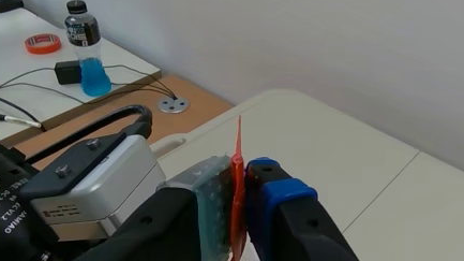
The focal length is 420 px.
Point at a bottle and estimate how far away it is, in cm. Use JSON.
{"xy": [81, 24], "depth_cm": 93.6}
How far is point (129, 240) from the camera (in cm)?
8.1
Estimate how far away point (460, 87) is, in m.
0.666
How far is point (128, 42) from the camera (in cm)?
124.7
